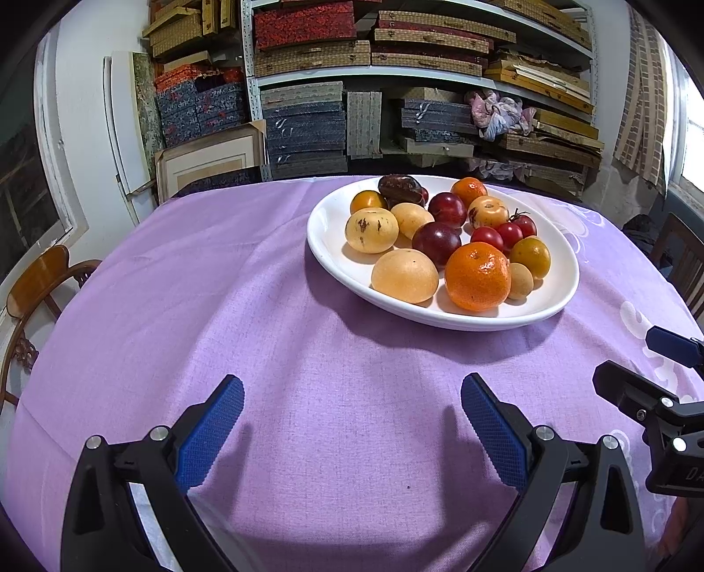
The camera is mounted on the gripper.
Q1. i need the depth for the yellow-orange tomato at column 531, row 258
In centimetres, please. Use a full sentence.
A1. The yellow-orange tomato at column 531, row 258 has a depth from the camera of 18.6 cm.

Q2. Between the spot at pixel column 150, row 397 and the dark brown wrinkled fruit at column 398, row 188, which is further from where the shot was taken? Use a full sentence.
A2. Given the dark brown wrinkled fruit at column 398, row 188 and the spot at pixel column 150, row 397, the farther one from the lens is the dark brown wrinkled fruit at column 398, row 188.

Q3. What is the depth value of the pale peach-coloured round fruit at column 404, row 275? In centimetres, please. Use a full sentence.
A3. The camera's distance to the pale peach-coloured round fruit at column 404, row 275 comes out to 17.3 cm.

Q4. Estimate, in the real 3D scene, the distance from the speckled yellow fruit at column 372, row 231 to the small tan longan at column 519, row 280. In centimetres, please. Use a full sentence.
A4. The segment joining the speckled yellow fruit at column 372, row 231 and the small tan longan at column 519, row 280 has a length of 12.3 cm.

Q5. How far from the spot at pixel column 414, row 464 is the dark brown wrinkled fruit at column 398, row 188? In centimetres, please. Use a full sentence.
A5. A string stretched from the dark brown wrinkled fruit at column 398, row 188 to the spot at pixel column 414, row 464 would measure 22.5 cm.

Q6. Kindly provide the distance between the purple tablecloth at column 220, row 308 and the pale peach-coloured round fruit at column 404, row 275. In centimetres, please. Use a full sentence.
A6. The segment joining the purple tablecloth at column 220, row 308 and the pale peach-coloured round fruit at column 404, row 275 has a length of 13.0 cm.

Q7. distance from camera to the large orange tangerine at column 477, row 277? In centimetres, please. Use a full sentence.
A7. The estimated depth of the large orange tangerine at column 477, row 277 from the camera is 16.0 cm.

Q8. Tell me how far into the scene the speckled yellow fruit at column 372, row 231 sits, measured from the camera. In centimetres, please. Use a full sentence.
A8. The camera is separated from the speckled yellow fruit at column 372, row 231 by 21.1 cm.

